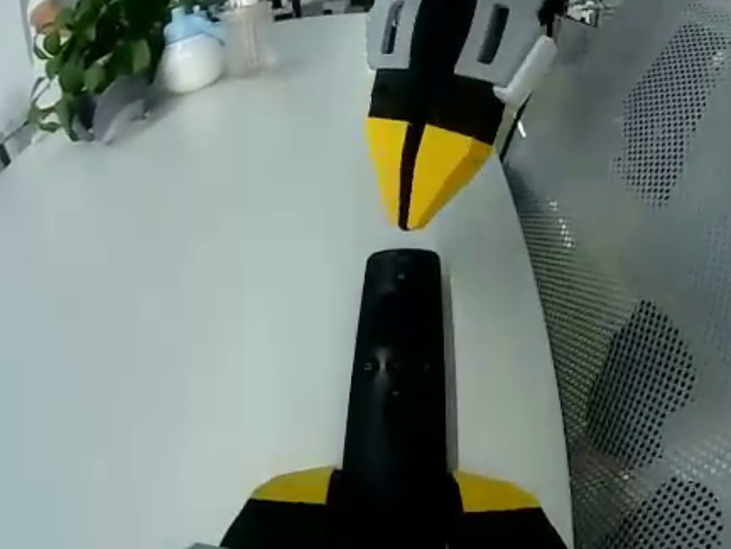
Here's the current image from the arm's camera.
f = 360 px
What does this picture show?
A black remote control is held between yellow and black gripper fingers over a white table, with another yellow-tipped gripper facing it and a leafy green plant in the background.

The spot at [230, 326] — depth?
176 mm.

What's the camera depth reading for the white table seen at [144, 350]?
169 mm.

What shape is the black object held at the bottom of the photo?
Long and narrow with rounded corners

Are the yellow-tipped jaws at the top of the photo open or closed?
Closed together

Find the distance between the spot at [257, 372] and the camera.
158 mm.

